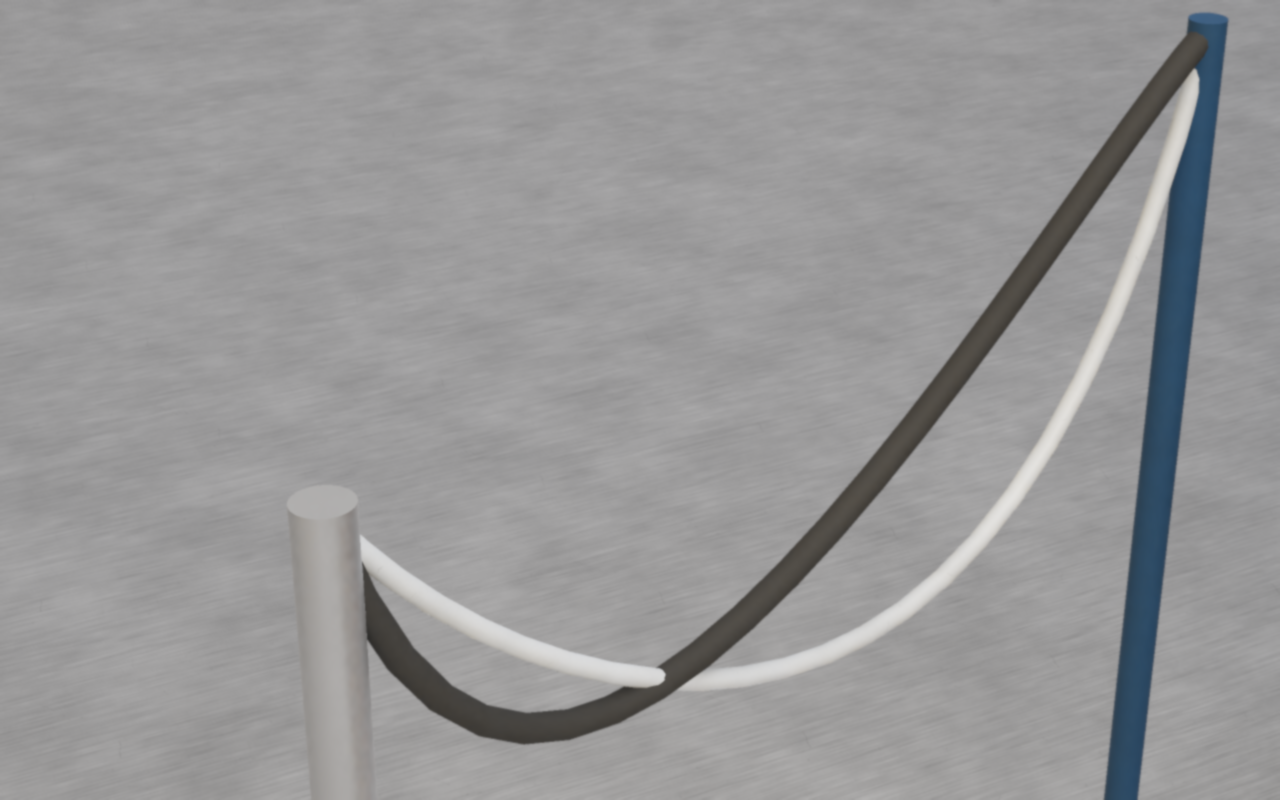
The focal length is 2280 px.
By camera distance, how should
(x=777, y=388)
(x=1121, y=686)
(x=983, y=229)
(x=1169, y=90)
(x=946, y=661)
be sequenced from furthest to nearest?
(x=983, y=229) > (x=777, y=388) > (x=946, y=661) > (x=1121, y=686) > (x=1169, y=90)

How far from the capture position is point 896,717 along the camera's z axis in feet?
3.86

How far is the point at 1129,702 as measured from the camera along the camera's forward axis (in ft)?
3.15

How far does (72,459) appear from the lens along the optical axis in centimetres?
143.3

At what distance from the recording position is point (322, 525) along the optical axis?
2.036 feet

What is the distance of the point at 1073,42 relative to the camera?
2189mm

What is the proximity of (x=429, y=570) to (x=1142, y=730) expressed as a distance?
480mm

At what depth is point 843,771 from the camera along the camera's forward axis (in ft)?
3.73

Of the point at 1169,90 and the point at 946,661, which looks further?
the point at 946,661

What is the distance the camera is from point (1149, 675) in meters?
0.96

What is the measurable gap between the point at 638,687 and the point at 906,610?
13.1 centimetres

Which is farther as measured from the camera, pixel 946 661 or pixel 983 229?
pixel 983 229

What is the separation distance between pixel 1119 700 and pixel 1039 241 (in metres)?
0.24

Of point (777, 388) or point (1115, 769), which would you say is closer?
point (1115, 769)

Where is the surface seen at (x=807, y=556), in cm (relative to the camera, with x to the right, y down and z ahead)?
(5.7, 5.3, 77.7)

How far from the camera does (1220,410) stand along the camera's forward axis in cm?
149.0

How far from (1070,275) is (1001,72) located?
1.544 ft

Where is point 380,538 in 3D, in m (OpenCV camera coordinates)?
(-0.153, 0.081, 1.344)

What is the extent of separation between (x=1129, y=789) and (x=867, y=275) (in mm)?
755

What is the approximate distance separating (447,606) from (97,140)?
1374mm

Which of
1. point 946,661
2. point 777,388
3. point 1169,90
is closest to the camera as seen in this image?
point 1169,90

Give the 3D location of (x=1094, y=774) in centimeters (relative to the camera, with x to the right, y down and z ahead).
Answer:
(22.5, 18.6, 113.3)

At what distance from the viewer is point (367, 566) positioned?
2.113 feet
